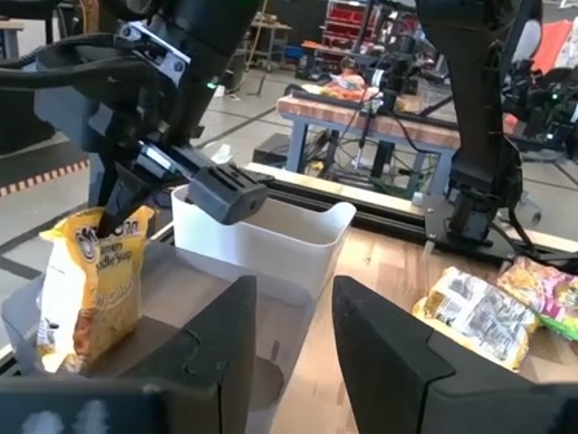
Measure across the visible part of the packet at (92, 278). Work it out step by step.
Physical size ≈ 11.6 cm
Edges: (88, 365), (96, 207)
Size in pixels = √((96 - 88)² + (365 - 207)²) = 158 px
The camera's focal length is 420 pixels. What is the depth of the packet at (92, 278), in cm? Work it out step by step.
Distance = focal length · physical size / size in pixels = 420 · 11.6 / 158 = 30.8 cm
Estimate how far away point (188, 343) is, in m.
0.068
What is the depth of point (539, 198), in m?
3.568
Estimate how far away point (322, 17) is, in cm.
585.5
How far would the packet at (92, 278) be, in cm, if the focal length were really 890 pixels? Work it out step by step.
Distance = focal length · physical size / size in pixels = 890 · 11.6 / 158 = 65.3 cm
